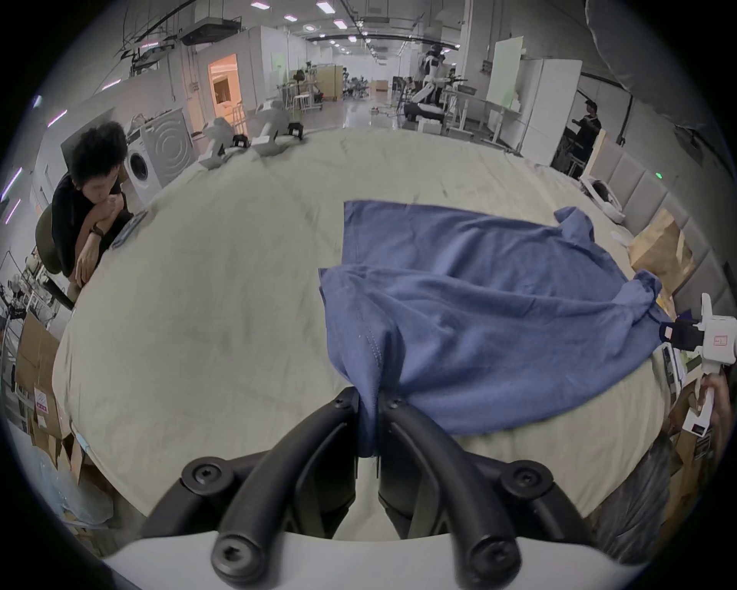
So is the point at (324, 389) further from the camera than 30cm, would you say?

No

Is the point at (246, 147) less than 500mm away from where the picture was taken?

No

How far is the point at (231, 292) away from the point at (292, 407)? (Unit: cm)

The direct distance between the point at (231, 292) and the point at (292, 407) works out to 16.0cm.

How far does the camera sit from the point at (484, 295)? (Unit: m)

Seen from the camera, the point at (484, 295) lies at a depth of 0.204m.

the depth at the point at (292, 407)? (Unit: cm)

From the viewpoint of this photo, the point at (292, 407) is 17.0cm away.

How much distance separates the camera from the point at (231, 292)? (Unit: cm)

The estimated depth of the point at (231, 292) from the camera is 23.7cm.

